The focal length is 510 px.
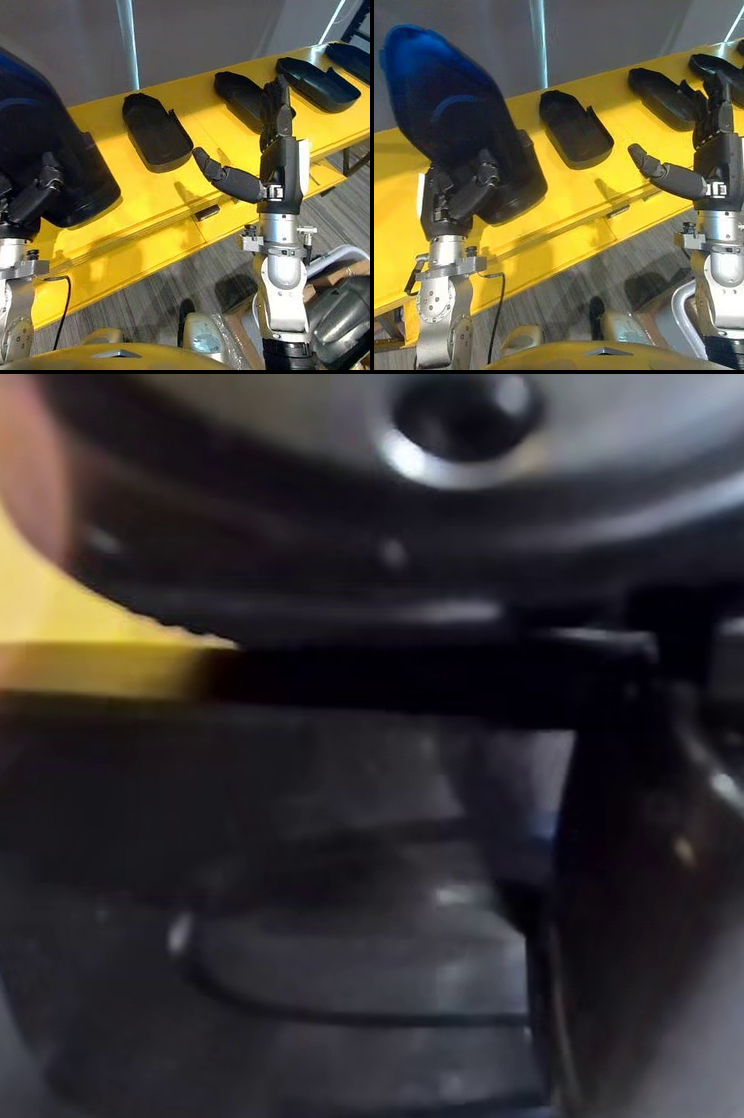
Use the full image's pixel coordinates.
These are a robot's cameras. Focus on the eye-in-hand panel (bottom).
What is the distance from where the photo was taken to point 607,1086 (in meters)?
0.066

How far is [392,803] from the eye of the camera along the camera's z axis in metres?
0.092

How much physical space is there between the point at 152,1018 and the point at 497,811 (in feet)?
0.321

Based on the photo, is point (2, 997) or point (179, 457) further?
point (2, 997)

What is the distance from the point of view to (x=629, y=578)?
4.5 centimetres

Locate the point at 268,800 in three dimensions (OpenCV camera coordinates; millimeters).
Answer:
(-18, 10, 96)

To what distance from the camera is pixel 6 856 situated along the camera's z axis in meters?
0.109

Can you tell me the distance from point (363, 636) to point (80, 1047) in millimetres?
133

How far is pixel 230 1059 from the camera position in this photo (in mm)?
135

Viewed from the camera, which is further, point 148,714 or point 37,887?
point 37,887

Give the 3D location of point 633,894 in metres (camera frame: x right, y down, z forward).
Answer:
(0.031, 0.018, 0.057)

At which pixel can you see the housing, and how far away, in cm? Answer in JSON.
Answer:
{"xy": [235, 901], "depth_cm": 11.0}

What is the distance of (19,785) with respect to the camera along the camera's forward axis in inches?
3.92

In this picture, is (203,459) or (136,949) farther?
(136,949)

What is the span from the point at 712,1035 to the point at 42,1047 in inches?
5.79

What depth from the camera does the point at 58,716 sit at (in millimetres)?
83

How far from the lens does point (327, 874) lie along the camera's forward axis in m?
0.103
